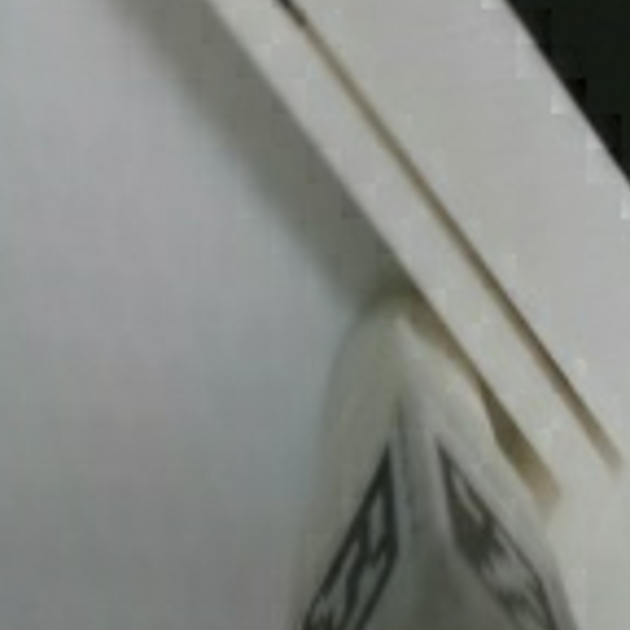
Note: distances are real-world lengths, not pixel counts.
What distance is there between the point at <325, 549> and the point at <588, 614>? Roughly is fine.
2 inches
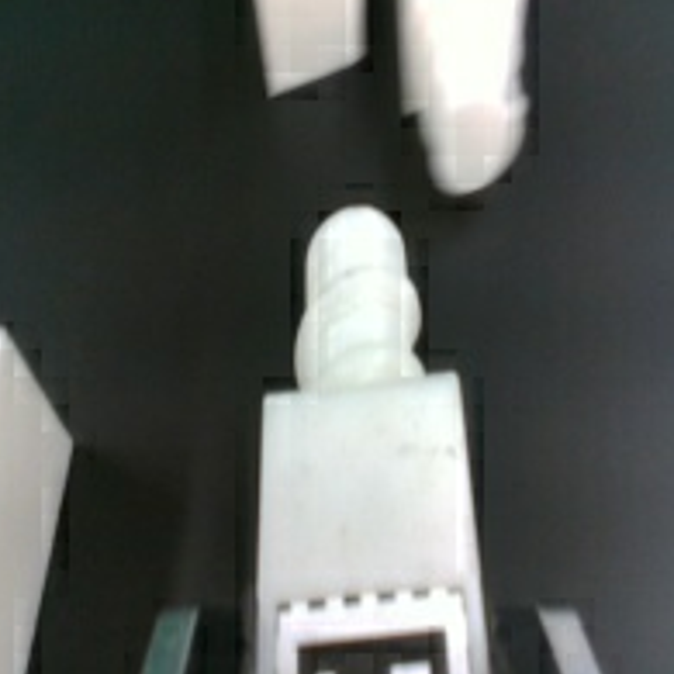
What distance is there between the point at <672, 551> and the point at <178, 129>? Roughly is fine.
6 inches
